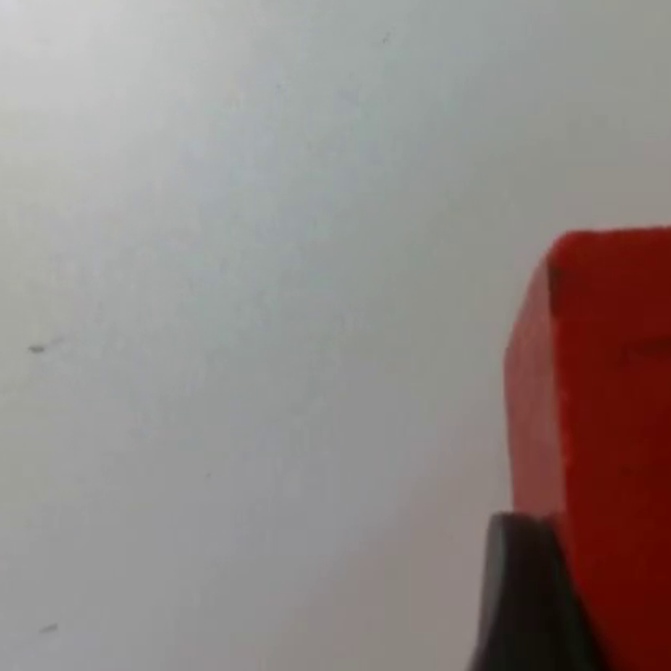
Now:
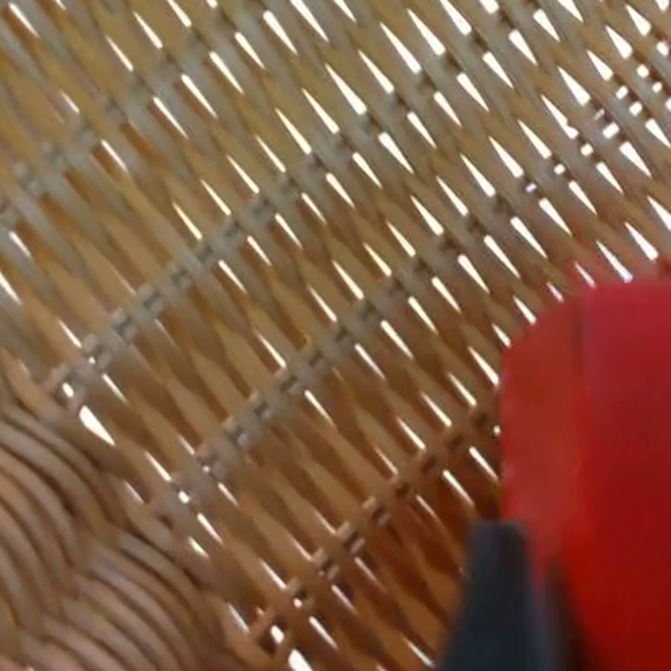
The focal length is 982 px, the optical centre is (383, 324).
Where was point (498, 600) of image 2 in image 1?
on the gripper
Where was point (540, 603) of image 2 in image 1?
on the gripper
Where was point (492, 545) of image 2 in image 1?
on the gripper
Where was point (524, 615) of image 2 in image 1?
on the gripper
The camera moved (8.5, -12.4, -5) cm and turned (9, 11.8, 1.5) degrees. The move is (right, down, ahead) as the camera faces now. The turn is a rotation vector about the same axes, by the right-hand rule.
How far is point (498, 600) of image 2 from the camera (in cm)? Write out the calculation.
In image 1: it moves with the camera, so can't triangulate
Estimated depth ≈ 9.5 cm
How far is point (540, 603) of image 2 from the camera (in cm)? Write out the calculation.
In image 1: it moves with the camera, so can't triangulate
Estimated depth ≈ 9.5 cm
